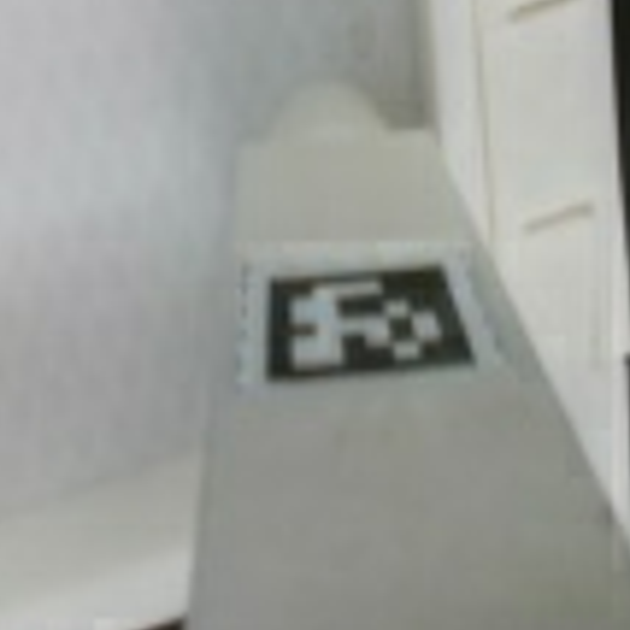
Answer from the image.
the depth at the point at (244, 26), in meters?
About 0.171 m.
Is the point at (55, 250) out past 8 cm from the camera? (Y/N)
Y
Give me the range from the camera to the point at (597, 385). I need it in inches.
It's roughly 6.2 in from the lens.
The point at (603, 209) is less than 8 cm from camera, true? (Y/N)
N
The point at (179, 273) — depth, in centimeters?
Close to 17.8 cm.
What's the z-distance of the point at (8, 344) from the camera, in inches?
Its depth is about 7.0 in.
